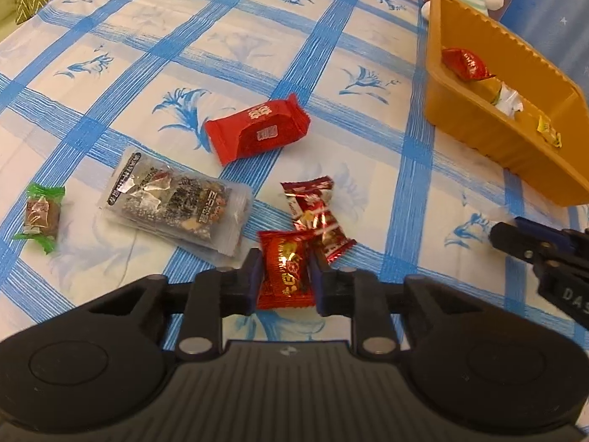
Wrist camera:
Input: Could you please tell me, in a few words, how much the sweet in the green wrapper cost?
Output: Sorry, the photo can't show that.
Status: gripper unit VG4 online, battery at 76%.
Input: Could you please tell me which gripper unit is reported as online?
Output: The gripper unit reported as online is VG4.
Input: How long does the larger red packet at <259, 129> measure from end to end? No need to be exact. Say it as you would aloud.
Output: seven centimetres
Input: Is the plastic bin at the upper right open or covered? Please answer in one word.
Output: Open
Input: Which is farther from the spot the photo was taken from, the red foil candy at <285, 271> or the larger red packet at <259, 129>?
Output: the larger red packet
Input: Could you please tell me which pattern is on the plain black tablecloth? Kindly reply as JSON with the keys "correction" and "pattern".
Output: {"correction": "The tablecloth is not plain black; it is white and blue.", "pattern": "blue crossing stripes with leafy motifs"}
Input: Is the larger red packet at <259, 129>'s width under 1 centimetre?
Output: no
